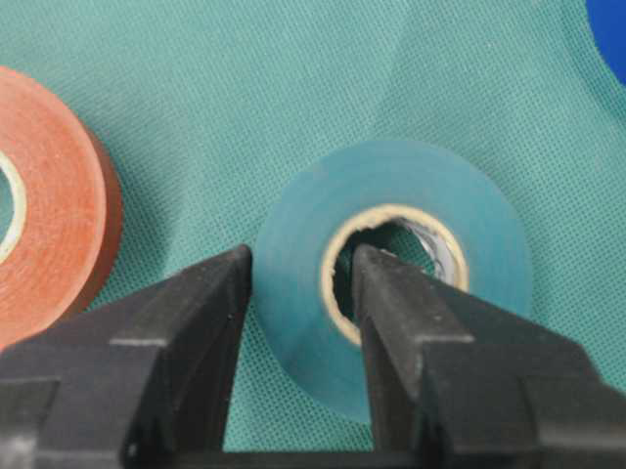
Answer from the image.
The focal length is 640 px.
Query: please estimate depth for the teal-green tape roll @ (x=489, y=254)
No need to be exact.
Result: 16 cm.
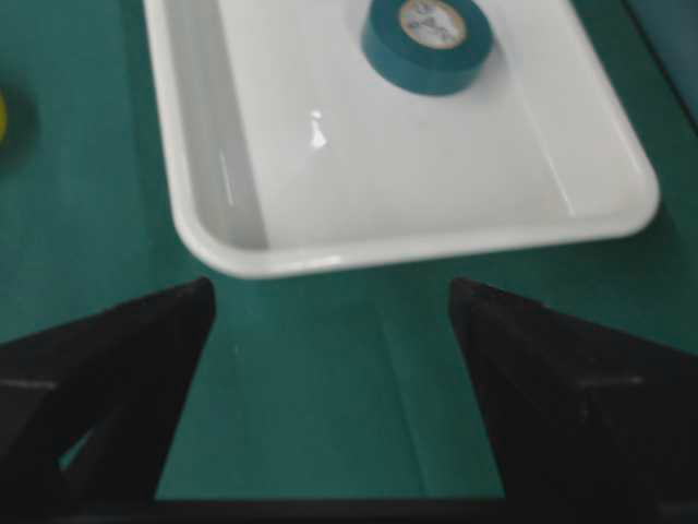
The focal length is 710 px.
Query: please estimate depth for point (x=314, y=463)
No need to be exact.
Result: 28 cm.
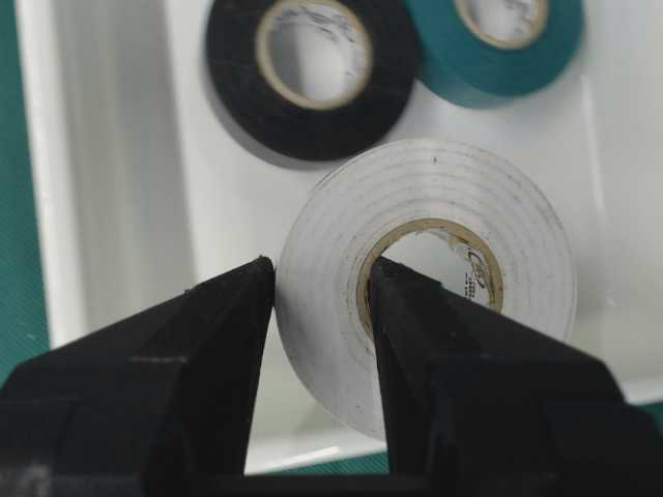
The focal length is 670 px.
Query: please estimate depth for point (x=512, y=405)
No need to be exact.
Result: 8 cm.
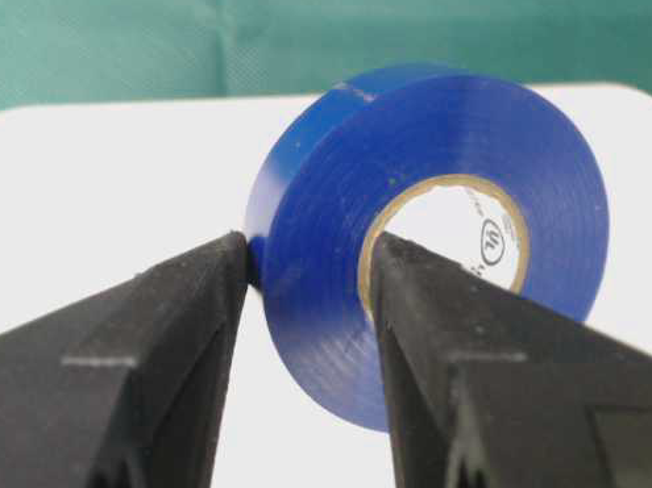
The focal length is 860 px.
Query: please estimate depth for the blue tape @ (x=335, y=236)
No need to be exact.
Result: 14 cm.
